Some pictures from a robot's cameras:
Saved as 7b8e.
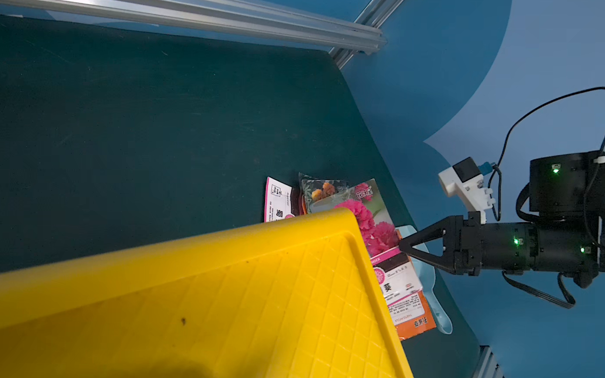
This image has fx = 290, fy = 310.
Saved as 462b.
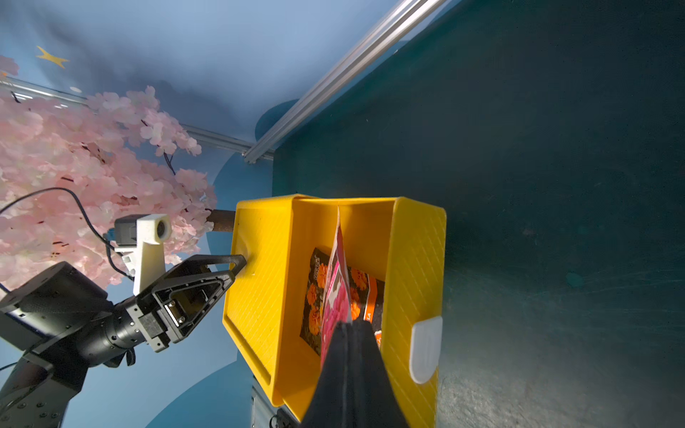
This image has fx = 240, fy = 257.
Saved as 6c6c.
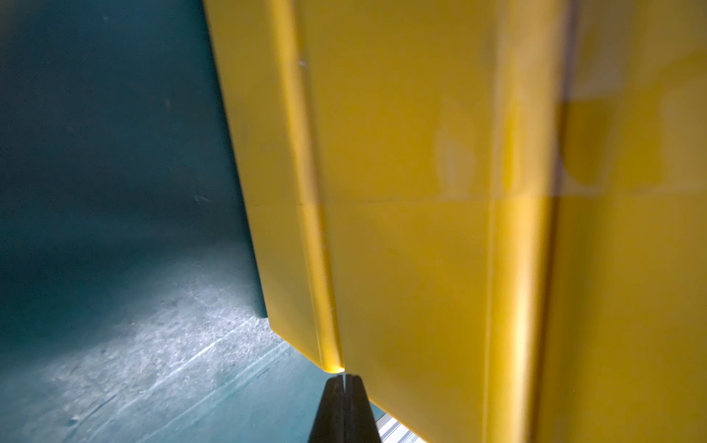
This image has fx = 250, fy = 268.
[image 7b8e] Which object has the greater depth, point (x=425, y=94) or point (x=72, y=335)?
My answer is point (x=425, y=94).
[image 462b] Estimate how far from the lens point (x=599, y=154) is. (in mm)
Maybe 231 mm.
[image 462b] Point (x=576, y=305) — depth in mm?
About 232 mm from the camera.
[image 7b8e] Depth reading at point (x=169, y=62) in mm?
Depth: 383 mm.
